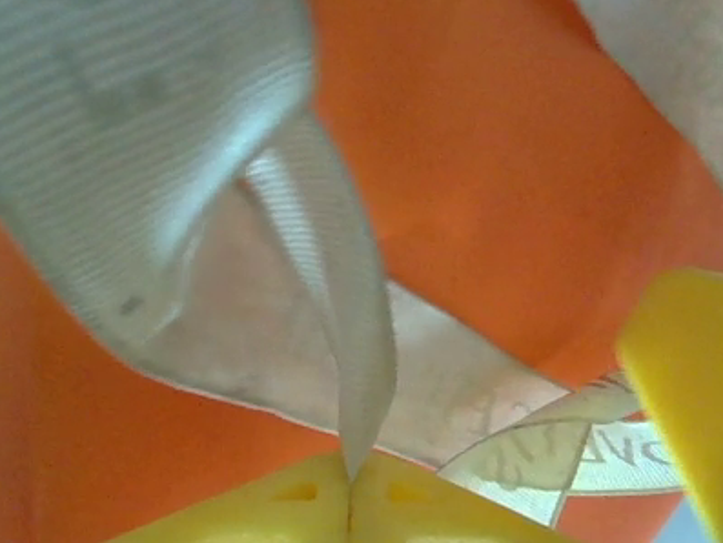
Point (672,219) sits 0.159 m from the camera.
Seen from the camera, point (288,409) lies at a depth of 0.127 m.
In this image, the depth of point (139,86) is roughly 0.097 m.
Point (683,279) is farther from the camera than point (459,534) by 0.027 m.
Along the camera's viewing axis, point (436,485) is 0.081 m out.
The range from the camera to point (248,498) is 0.078 m.
